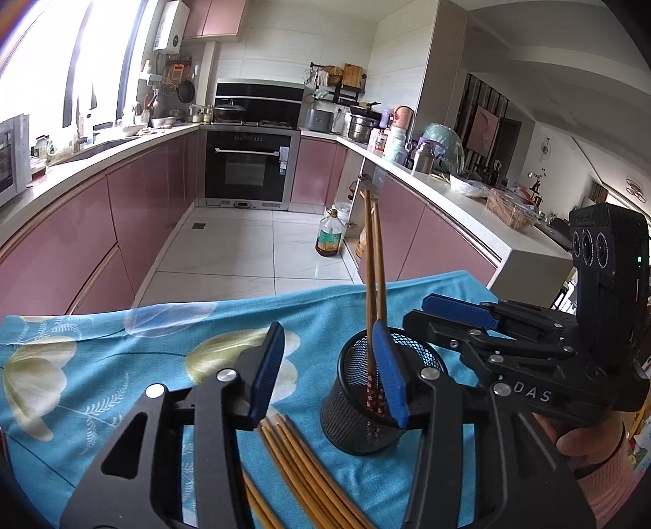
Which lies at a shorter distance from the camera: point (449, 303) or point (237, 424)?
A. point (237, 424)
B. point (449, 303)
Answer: A
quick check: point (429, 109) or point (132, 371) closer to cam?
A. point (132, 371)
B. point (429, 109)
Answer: A
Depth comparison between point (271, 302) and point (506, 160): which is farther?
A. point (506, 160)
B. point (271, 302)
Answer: A
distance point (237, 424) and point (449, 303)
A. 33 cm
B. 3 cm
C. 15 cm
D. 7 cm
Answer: C
